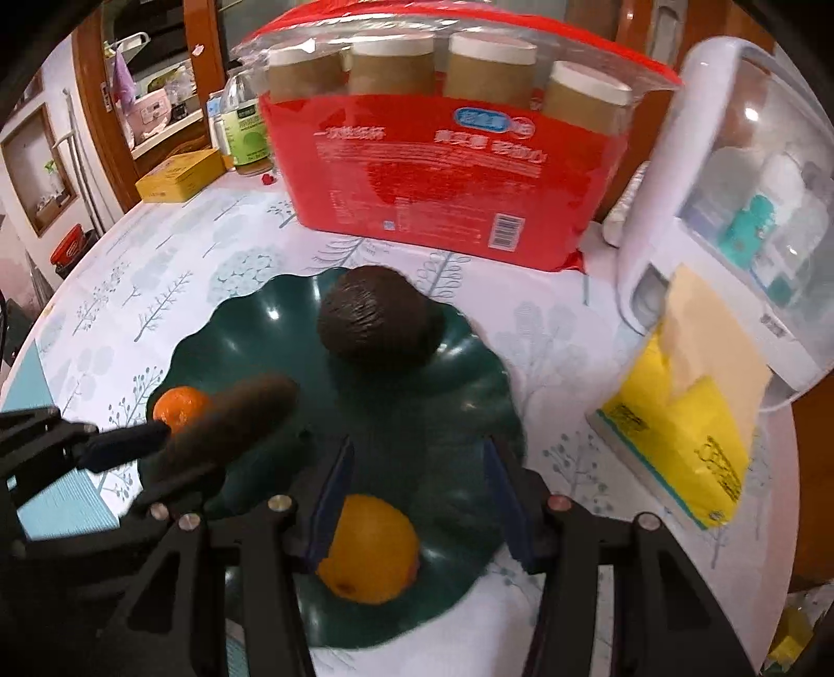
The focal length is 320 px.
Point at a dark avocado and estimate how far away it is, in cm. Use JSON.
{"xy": [378, 321], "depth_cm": 16.3}
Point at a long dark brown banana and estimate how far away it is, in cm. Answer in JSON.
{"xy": [230, 417], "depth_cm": 13.5}
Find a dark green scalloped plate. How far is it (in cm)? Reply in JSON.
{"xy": [469, 375], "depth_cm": 18.9}
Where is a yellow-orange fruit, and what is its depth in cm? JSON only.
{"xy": [368, 547], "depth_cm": 10.9}
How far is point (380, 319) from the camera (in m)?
0.163
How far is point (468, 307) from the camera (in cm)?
24.3
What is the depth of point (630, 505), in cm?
16.1
